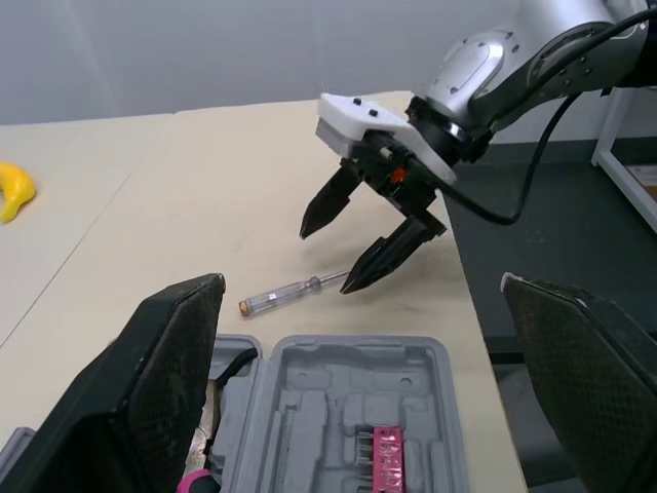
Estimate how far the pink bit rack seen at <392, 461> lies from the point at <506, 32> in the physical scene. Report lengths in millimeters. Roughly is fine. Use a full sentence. Going straight from the point at <506, 32> to the pink bit rack seen at <392, 461> covers 273 millimetres.
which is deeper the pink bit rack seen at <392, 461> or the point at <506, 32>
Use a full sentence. When the pink bit rack seen at <392, 461> and the point at <506, 32> are compared by camera distance, the farther is the point at <506, 32>.
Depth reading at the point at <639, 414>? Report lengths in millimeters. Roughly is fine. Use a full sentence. Along the camera's viewing axis, the point at <639, 414> is 60 millimetres out.
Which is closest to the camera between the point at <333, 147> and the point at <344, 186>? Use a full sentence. When the point at <333, 147> and the point at <344, 186> are compared by distance to the camera, the closer is the point at <333, 147>.
